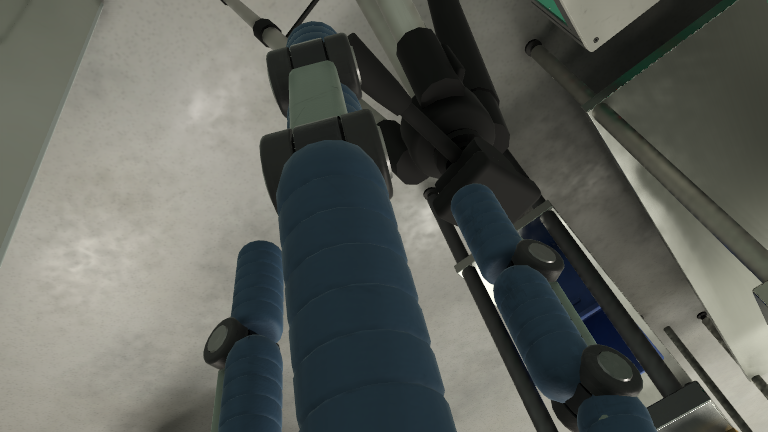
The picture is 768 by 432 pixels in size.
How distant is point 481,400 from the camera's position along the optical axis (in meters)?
2.503

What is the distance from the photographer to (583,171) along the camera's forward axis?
1.749 meters

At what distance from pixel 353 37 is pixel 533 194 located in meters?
0.121

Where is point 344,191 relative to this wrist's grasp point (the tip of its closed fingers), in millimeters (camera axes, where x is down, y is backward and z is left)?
(3, 105, -4)

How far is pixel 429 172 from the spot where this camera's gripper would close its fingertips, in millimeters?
175

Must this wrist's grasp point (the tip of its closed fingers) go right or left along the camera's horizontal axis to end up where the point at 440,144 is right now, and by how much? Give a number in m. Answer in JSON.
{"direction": "right", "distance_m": 0.039}

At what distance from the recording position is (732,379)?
117.59 inches

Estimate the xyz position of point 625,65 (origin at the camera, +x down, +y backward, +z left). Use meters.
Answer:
(-0.410, -1.531, -0.658)

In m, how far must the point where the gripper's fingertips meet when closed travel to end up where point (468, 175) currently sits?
0.115

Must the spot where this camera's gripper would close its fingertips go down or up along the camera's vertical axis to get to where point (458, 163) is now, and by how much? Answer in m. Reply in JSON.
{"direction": "up", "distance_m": 0.022}

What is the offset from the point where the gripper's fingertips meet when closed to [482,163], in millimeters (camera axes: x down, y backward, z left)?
(-19, -97, -57)

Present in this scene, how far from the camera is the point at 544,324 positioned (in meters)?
0.140

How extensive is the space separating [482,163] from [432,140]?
38 mm

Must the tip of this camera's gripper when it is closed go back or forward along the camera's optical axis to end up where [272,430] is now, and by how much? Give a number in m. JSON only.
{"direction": "back", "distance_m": 0.038}

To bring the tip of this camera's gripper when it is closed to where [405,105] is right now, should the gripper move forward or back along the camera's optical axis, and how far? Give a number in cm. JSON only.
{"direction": "forward", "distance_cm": 11.2}

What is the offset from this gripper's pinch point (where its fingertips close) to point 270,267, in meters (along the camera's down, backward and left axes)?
(0.023, -0.008, 0.028)

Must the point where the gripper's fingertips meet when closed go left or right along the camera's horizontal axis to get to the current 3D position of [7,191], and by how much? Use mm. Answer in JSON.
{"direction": "left", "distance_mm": 416}

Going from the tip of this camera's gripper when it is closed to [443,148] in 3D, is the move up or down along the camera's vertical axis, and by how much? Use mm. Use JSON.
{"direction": "up", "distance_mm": 30}

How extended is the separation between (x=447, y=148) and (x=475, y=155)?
0.093ft

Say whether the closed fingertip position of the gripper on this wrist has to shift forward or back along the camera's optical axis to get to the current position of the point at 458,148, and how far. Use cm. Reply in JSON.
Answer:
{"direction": "forward", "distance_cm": 13.2}
